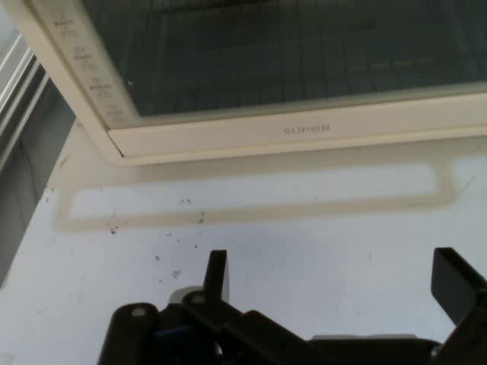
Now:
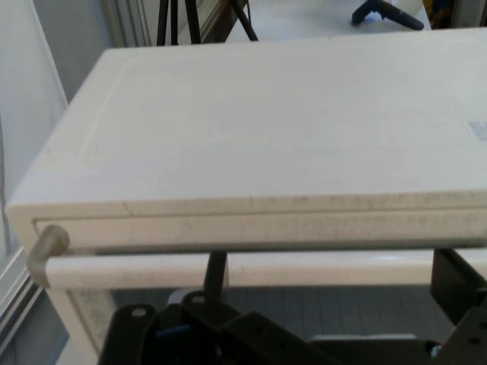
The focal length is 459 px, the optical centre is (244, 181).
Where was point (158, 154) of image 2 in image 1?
out of view
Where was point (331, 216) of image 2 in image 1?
out of view
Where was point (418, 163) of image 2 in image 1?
out of view
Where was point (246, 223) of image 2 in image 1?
out of view
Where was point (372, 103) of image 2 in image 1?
out of view
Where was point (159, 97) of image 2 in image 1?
out of view
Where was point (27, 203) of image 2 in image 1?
out of view
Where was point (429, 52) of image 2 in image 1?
out of view
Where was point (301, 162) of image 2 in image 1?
out of view
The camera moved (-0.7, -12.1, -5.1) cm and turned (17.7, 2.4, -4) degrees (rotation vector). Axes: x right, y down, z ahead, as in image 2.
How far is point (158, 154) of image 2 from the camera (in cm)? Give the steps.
In image 1: out of view, so can't triangulate
Estimated depth ~ 39.3 cm
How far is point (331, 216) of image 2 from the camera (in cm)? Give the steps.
In image 1: out of view, so can't triangulate
Estimated depth ~ 34.7 cm
